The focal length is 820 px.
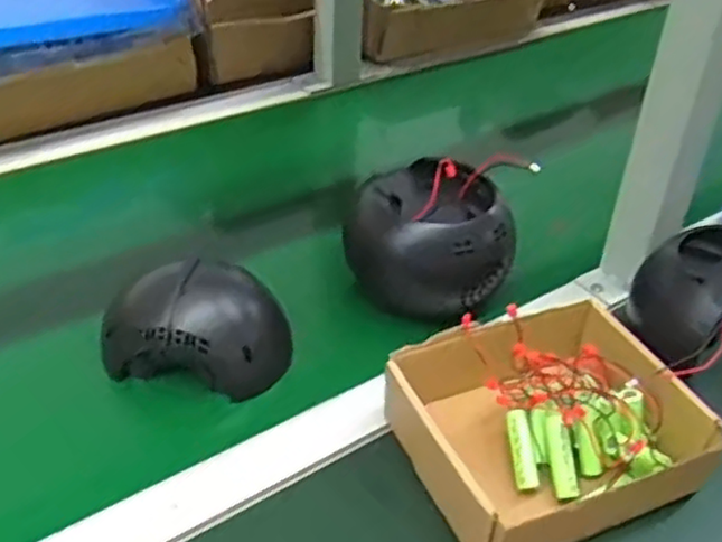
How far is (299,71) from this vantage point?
976mm

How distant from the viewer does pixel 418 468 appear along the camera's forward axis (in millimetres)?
515

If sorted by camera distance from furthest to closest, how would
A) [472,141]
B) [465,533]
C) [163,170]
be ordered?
[472,141], [163,170], [465,533]

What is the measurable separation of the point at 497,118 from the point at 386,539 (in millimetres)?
1027

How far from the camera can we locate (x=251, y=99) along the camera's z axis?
3.149ft

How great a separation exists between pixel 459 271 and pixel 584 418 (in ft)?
0.50

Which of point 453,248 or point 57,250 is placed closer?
point 453,248

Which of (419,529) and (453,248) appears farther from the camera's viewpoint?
(453,248)

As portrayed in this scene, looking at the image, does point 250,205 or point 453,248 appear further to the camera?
point 250,205

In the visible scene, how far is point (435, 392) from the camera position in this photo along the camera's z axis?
53.3 cm

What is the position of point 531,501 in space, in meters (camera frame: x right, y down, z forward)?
(0.105, 0.142, 0.499)

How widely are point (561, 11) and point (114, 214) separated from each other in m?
0.72

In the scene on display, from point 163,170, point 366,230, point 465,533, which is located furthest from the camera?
point 163,170

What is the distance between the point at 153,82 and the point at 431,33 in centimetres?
36.9

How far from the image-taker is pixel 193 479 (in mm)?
505

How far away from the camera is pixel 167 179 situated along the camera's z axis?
100.0 cm

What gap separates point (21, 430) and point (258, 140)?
0.45 meters

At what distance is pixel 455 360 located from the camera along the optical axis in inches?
21.01

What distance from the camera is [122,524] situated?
476mm

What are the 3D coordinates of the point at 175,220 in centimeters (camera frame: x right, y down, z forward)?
(-23.2, -6.4, 102.9)

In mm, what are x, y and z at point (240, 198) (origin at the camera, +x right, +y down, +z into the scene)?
(-150, -90, 1019)

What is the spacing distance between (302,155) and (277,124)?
5.1cm

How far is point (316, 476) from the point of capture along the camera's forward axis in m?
0.50
